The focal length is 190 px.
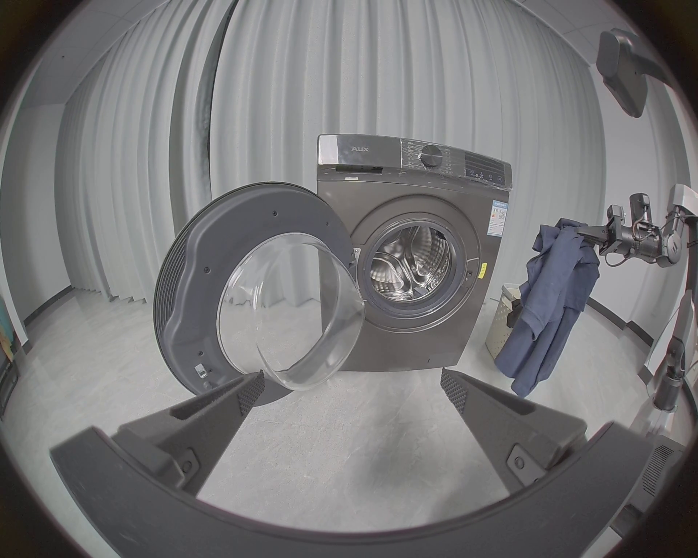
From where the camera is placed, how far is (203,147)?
0.747 meters

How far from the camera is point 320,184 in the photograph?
0.459 m

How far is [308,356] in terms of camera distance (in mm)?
431

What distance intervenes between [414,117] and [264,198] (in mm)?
1082

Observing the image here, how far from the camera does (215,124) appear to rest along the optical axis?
70.4 centimetres

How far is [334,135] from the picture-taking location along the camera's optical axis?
0.410 metres

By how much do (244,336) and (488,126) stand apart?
59.74 inches

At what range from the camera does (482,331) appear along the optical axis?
0.981m

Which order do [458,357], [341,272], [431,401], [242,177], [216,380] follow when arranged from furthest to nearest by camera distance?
[242,177] → [458,357] → [431,401] → [341,272] → [216,380]

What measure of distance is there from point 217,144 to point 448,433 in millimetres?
1669

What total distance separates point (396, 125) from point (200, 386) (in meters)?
1.219

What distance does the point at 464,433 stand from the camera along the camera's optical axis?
1.536 feet

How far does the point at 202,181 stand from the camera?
2.695ft

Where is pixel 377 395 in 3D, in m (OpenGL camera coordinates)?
(0.107, -0.450, -0.648)

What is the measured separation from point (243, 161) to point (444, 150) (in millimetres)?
962

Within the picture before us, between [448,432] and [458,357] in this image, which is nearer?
[448,432]

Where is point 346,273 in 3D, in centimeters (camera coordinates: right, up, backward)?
(-0.6, 1.1, -38.8)

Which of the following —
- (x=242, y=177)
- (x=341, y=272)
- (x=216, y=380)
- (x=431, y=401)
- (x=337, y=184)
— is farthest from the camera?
(x=242, y=177)

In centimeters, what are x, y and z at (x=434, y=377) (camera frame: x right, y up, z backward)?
(36.9, -42.8, -71.5)

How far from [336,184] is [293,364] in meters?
0.458

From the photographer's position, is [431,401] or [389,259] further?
[389,259]

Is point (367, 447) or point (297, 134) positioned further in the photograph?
point (297, 134)

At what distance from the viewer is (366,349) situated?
0.682 meters
